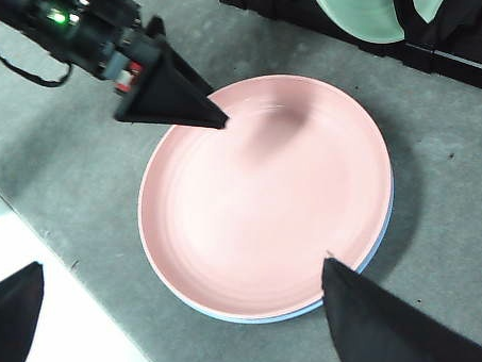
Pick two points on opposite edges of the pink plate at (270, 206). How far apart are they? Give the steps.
Real size ≈ 20.1 cm
Opposite edges: (163, 283), (369, 115)
Size in the image = √((369 − 163)² + (283 − 115)²) = 266 px
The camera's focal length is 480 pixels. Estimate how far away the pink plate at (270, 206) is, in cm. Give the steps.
Depth = focal length × real size / size in the image = 480 × 20.1 / 266 = 36.3 cm
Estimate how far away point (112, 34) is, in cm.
31.6
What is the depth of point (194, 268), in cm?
38.1
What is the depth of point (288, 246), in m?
0.360
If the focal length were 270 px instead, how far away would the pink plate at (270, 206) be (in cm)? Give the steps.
Depth = focal length × real size / size in the image = 270 × 20.1 / 266 = 20.4 cm
